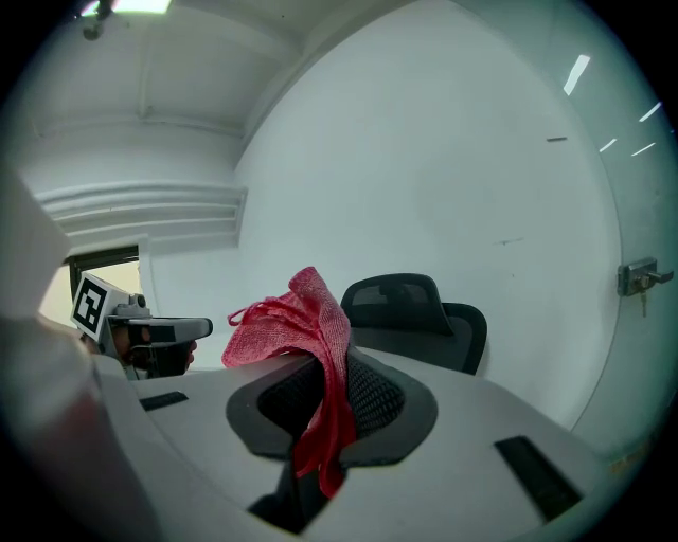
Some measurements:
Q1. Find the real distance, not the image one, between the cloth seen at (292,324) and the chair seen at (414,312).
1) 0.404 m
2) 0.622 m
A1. 1

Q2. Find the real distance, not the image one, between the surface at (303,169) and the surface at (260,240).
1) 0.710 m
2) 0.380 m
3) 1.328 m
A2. 1

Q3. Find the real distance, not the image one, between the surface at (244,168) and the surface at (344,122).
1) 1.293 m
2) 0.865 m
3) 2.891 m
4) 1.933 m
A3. 1

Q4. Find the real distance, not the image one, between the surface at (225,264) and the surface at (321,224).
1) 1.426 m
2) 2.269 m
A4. 1

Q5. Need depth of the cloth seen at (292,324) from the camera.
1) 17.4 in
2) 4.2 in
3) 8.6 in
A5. 2

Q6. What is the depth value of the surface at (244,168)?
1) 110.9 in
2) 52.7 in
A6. 2

